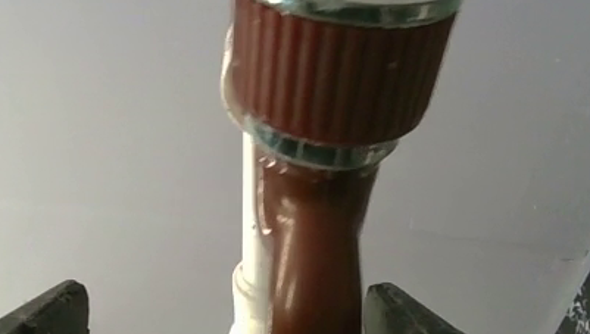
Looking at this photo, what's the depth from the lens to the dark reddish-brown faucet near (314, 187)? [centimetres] ~11.2 centimetres
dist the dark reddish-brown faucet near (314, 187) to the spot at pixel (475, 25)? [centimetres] ~58.6 centimetres
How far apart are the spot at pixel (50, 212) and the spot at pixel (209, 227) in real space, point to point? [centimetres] ~22.5 centimetres
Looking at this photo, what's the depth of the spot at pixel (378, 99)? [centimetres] ~9.9 centimetres
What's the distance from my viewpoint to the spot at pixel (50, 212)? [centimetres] ~86.3 centimetres
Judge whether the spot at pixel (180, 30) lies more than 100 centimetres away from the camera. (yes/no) No
